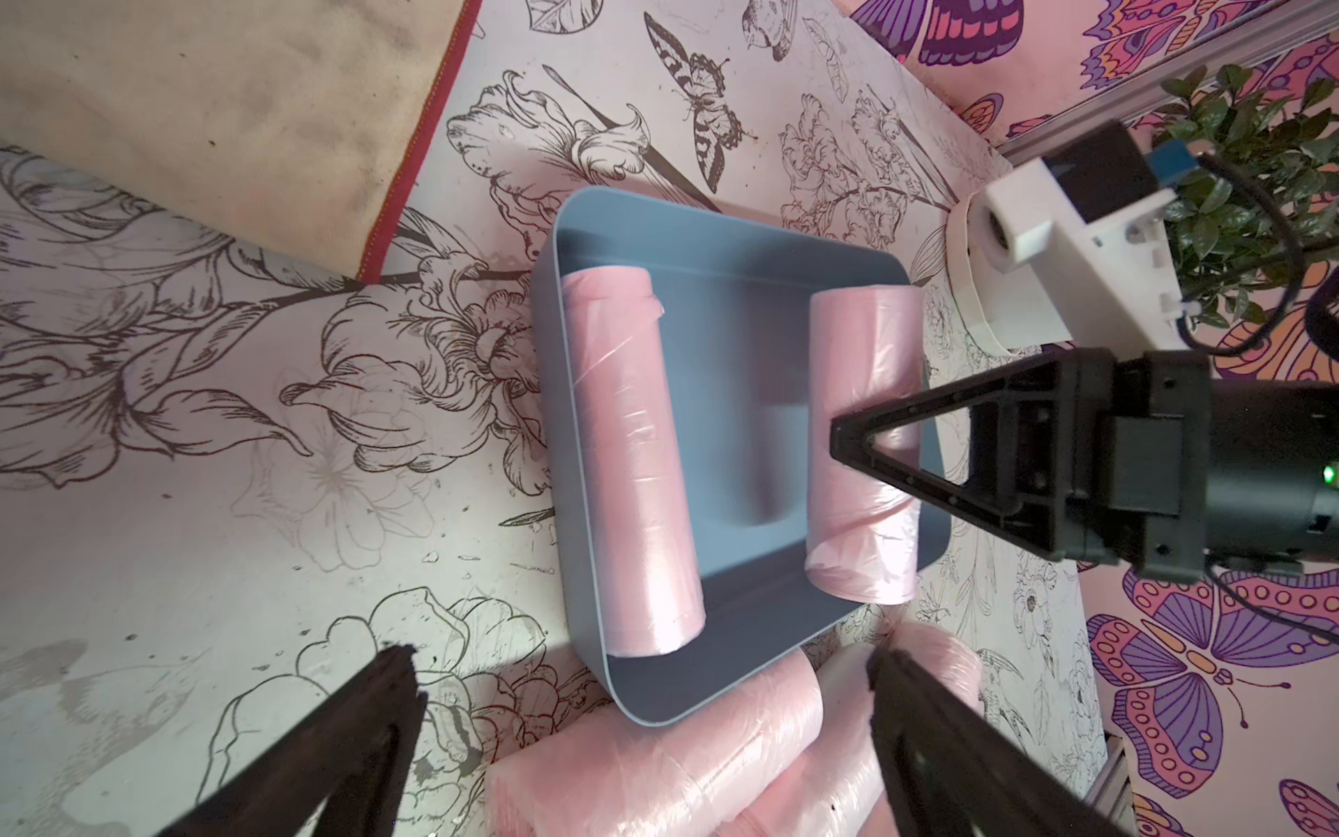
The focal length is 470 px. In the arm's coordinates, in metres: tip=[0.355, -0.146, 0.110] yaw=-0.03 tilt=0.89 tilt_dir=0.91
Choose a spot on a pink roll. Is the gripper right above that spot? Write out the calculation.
Pink roll: at (653, 614)
Going straight down, the gripper lands at: (491, 605)
Offset right in the image ~ 0.039 m
Offset up in the image ~ -0.001 m
Image right, in the arm's axes = (cos(yaw), sin(yaw)) = (cos(-0.03), sin(-0.03)) = (1.000, -0.030)
Image up, in the arm's axes = (-sin(yaw), cos(yaw)) = (0.030, 1.000)
Move = offset right * image right + offset up * image up = 0.039 * (1.000, -0.030) + (-0.001) * (0.030, 1.000) = (0.039, -0.002) m
Target = tip + move = (0.355, -0.146) + (0.039, -0.002) = (0.394, -0.148) m
Distance to move = sqrt(0.039**2 + (-0.002)**2) = 0.039 m
Lined up (within 0.02 m)? 0.039 >= 0.02, so no
